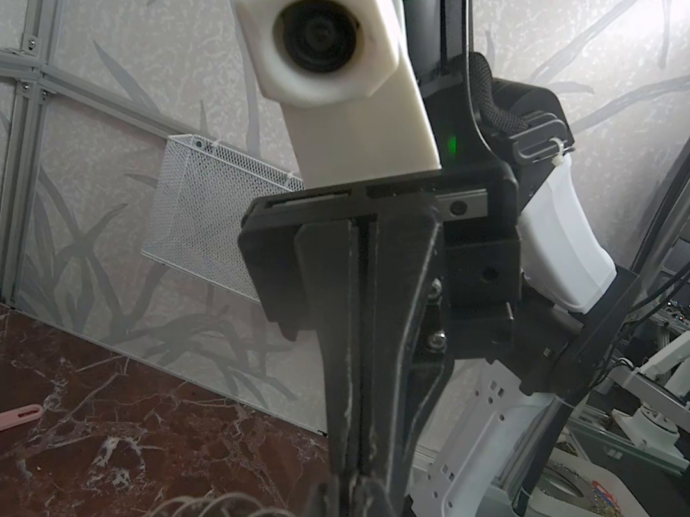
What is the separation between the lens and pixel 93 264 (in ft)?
2.637

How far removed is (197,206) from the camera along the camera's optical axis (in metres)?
0.715

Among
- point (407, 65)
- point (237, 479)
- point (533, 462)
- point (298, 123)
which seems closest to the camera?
point (407, 65)

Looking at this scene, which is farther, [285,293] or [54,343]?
[54,343]

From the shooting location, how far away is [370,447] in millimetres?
102

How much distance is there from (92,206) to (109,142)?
11.6cm

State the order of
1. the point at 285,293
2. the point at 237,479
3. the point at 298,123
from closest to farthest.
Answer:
the point at 298,123, the point at 285,293, the point at 237,479

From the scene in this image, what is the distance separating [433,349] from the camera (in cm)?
15.1

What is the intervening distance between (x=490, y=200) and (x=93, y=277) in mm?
843

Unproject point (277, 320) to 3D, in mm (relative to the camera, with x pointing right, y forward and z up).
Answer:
(-28, 183, -25)

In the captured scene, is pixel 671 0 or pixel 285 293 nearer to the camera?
pixel 285 293

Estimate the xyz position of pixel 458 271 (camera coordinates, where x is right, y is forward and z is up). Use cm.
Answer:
(4.3, 16.3, -0.5)

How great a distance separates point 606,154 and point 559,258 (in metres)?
0.455

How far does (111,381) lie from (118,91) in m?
0.447

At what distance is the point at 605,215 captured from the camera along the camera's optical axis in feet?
2.339

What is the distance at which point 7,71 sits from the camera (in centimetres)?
64.5

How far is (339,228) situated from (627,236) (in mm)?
747

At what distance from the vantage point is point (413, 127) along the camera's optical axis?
14.0cm

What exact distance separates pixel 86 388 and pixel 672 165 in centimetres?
97.7

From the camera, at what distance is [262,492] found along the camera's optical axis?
2.037 feet

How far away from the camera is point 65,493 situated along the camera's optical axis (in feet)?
1.690

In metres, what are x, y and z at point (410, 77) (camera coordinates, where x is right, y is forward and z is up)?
(0.019, 0.124, 0.049)
